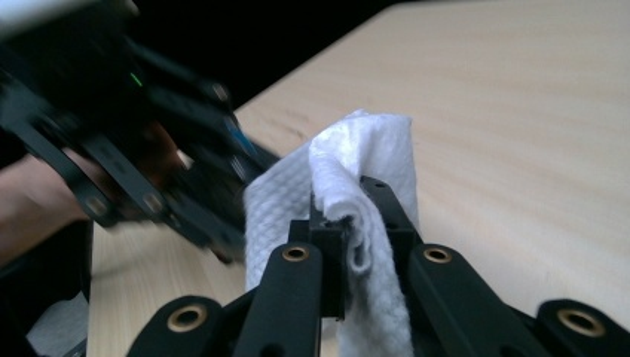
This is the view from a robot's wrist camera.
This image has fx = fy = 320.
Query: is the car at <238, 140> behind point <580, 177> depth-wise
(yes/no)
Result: No.
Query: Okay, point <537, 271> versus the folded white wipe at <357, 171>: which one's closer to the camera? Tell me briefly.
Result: The folded white wipe at <357, 171> is nearer the lens.
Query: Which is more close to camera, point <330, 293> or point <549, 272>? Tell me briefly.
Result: Should be point <330, 293>.
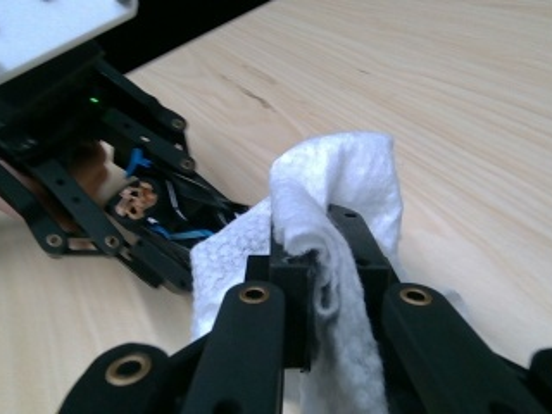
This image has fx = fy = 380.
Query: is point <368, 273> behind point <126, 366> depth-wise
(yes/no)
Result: Yes.
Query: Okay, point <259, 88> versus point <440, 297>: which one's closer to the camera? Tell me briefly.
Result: Point <440, 297> is nearer the lens.
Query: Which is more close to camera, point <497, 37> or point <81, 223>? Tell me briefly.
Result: Should be point <81, 223>.
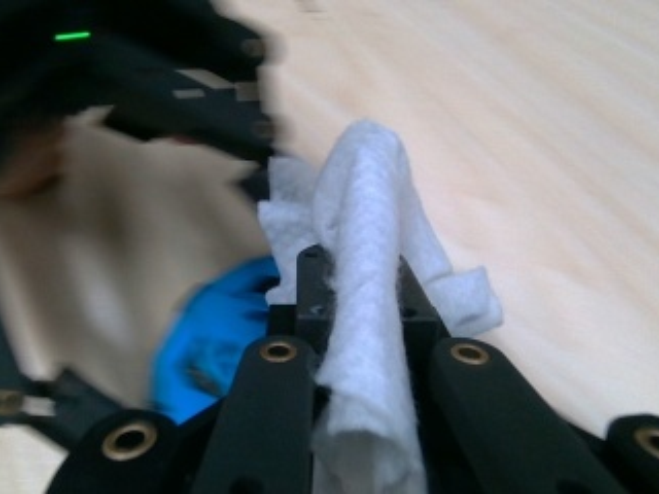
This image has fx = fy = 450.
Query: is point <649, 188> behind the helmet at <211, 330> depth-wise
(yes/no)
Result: Yes.
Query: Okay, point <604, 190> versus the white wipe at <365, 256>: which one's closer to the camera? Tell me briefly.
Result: The white wipe at <365, 256> is nearer the lens.
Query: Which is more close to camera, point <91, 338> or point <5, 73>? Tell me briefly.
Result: Should be point <5, 73>.
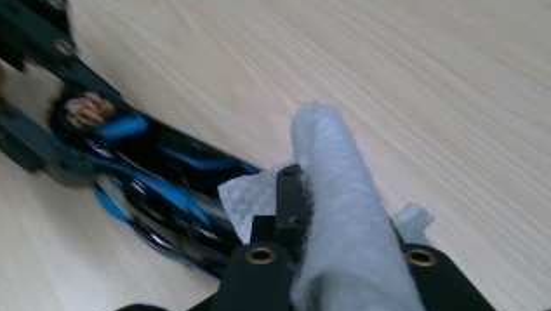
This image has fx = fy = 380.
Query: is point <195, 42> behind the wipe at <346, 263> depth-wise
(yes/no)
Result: Yes.
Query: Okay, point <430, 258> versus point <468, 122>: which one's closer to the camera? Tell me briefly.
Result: Point <430, 258> is nearer the lens.
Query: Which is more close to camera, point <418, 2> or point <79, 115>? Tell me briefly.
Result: Should be point <79, 115>.
